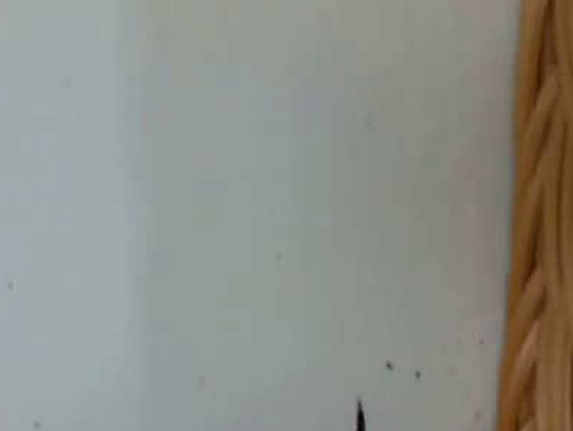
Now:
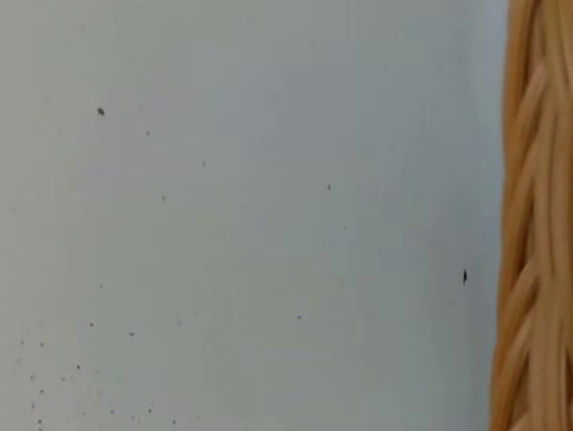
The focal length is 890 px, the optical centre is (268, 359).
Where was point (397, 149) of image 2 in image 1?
out of view
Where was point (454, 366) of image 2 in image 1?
out of view
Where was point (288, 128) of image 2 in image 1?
out of view
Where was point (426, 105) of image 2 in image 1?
out of view
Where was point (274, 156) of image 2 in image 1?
out of view
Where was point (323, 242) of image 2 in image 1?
out of view
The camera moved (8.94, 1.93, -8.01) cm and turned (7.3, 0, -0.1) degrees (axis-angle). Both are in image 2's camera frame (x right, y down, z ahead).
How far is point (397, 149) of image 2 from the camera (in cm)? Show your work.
Same point in image 1: out of view, so can't triangulate
Estimated depth ≈ 26.7 cm
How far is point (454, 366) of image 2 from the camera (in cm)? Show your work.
Same point in image 1: out of view, so can't triangulate
Estimated depth ≈ 28.1 cm
